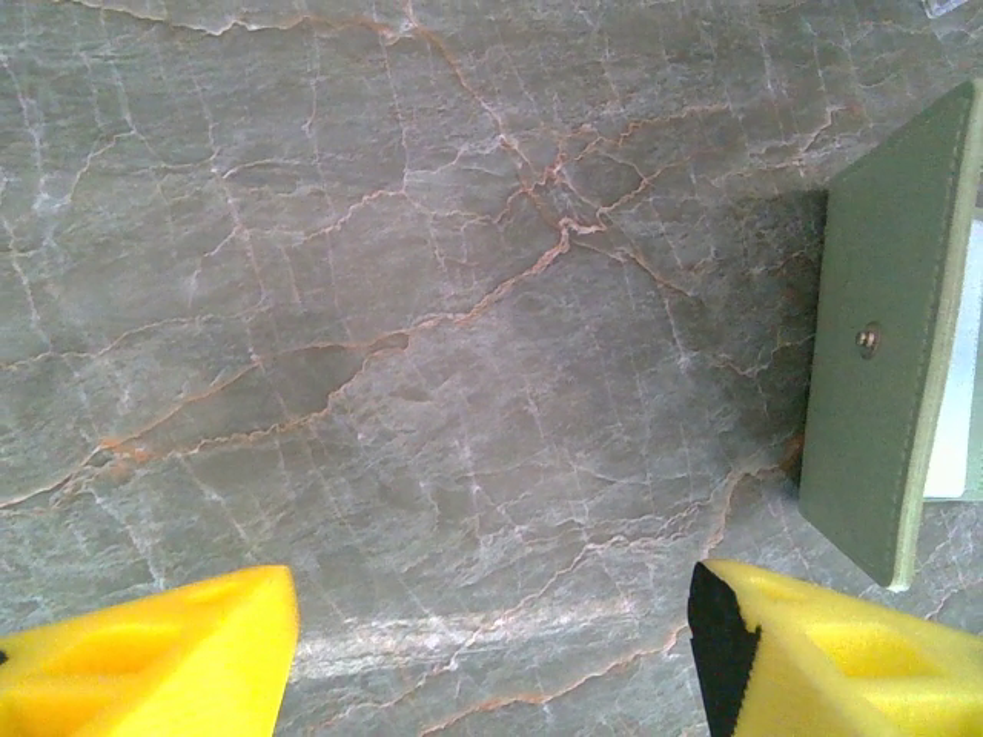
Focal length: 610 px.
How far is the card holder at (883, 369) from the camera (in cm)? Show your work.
Real span ≈ 10.6 cm
Edge pixels: (890, 135), (890, 590)
Span in the image = 590 − 135 = 455 px
Depth = focal length × real span / span in the image = 610 × 10.6 / 455 = 14.2 cm
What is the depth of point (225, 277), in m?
0.141
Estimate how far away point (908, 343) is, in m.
0.127
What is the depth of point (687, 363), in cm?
18.2
